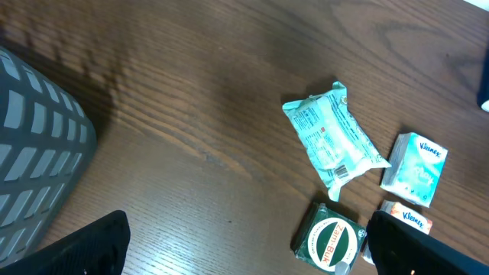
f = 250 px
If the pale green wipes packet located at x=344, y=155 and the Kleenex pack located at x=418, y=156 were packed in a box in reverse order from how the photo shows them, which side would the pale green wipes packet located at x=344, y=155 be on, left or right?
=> right
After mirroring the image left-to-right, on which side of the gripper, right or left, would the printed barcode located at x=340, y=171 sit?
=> left
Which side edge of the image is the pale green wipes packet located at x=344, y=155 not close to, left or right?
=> left
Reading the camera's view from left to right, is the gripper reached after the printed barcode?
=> no
